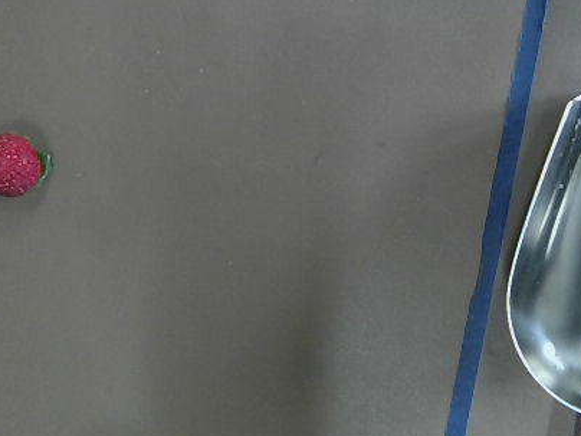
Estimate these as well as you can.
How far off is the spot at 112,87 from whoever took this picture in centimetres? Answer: About 34.3 centimeters.
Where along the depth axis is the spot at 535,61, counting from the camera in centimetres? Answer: About 31.0 centimeters.
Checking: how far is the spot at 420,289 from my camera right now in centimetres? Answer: About 33.1 centimeters.
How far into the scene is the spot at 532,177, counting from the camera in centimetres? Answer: About 31.7 centimeters.
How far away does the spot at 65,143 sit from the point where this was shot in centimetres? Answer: About 35.0 centimeters.
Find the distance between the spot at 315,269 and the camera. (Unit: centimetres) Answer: About 33.8 centimeters.
